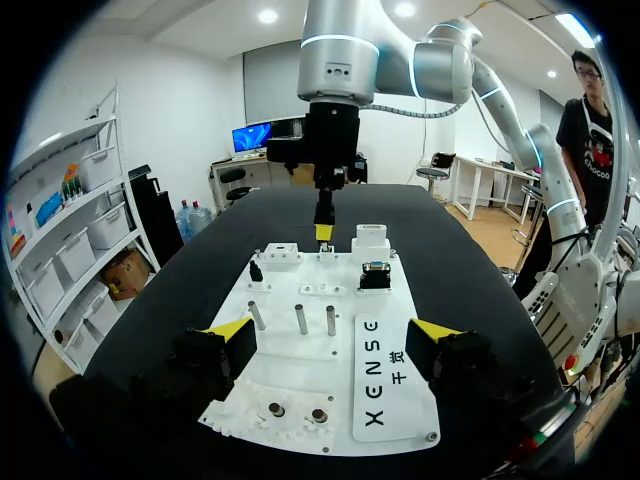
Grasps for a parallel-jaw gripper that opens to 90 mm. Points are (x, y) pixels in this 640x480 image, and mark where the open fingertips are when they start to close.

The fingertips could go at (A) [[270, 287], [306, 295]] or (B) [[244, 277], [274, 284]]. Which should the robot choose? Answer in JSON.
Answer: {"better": "B", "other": "misses"}

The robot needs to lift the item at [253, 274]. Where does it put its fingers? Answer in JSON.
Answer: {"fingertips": [[245, 284], [270, 277]]}

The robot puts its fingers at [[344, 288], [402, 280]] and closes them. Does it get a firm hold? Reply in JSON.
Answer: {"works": true}

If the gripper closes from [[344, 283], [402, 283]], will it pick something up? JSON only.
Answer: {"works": true}

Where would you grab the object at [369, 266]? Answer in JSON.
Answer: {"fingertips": [[345, 281], [403, 284]]}

